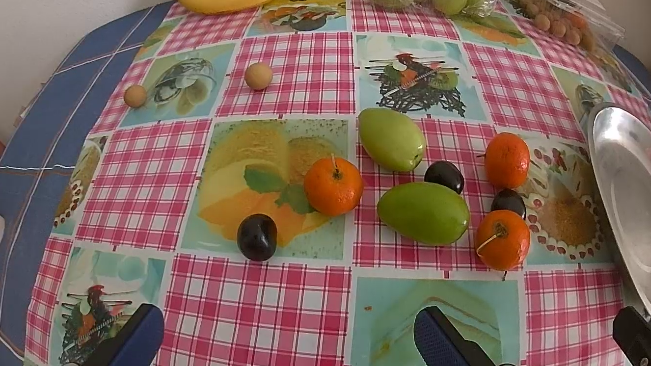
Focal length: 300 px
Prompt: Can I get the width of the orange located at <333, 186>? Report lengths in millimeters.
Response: 36 mm

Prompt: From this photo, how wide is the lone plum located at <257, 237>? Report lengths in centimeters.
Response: 2.4 cm

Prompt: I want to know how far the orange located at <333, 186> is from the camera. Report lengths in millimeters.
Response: 177 mm

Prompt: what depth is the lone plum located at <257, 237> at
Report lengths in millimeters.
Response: 178 mm

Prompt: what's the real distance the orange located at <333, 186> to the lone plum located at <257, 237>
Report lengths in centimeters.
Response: 5.4 cm

